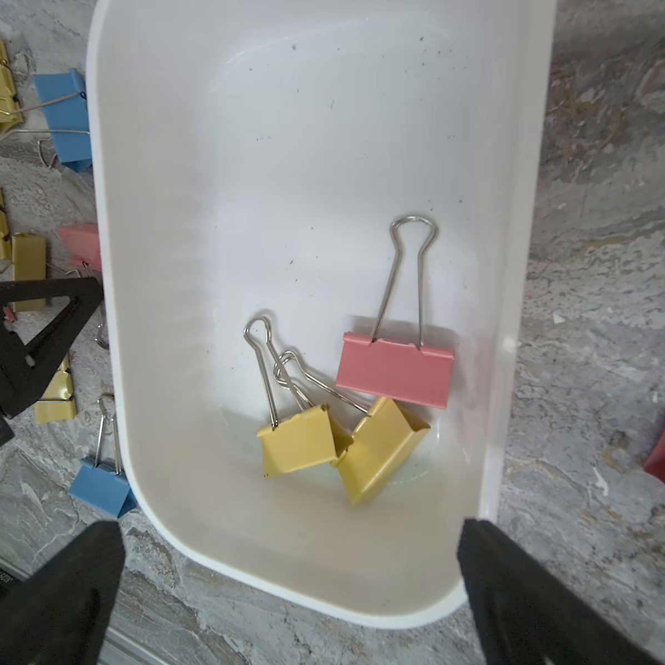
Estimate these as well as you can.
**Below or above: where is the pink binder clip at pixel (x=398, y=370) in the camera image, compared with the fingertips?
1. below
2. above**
2

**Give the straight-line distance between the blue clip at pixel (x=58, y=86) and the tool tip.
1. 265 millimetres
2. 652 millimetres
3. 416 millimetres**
1

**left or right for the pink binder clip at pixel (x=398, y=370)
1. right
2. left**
1

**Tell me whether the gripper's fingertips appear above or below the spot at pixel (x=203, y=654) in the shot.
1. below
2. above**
2

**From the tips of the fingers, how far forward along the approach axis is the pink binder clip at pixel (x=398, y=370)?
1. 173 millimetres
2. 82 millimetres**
2

